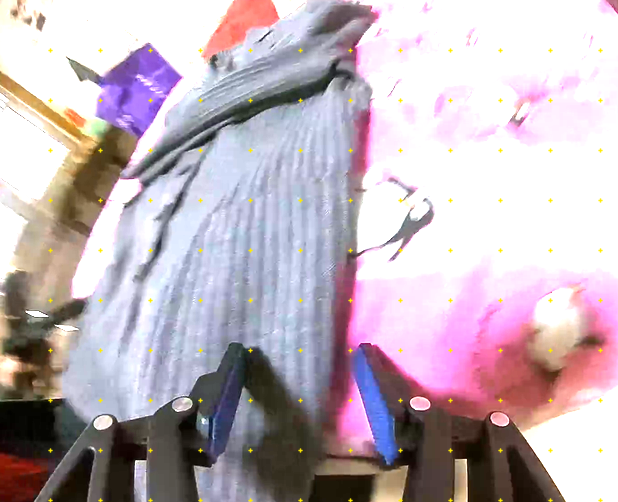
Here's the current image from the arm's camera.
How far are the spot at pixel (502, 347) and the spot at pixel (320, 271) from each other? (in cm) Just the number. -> 8.4
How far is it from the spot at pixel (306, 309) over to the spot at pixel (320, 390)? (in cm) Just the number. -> 3.5
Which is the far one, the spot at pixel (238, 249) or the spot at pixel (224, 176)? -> spot at pixel (224, 176)
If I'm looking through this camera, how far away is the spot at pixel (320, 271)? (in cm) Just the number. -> 12.6
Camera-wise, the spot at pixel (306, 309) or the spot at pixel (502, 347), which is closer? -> spot at pixel (502, 347)
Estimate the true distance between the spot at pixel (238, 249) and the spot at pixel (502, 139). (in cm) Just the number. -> 15.6
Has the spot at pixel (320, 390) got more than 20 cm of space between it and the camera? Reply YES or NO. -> NO
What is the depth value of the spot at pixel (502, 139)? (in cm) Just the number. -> 11.5
